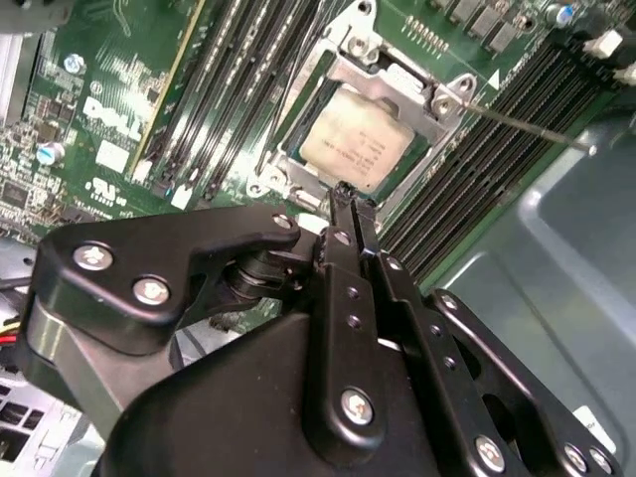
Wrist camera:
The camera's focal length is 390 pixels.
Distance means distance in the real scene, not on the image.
Estimate the distance that separates the spot at (x=215, y=77) and the spot at (x=435, y=102).
Answer: 3.8 in
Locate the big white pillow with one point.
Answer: not visible
Locate the cpu and estimate the distance from the camera (inches).
Answer: (x=357, y=148), 7.1 in
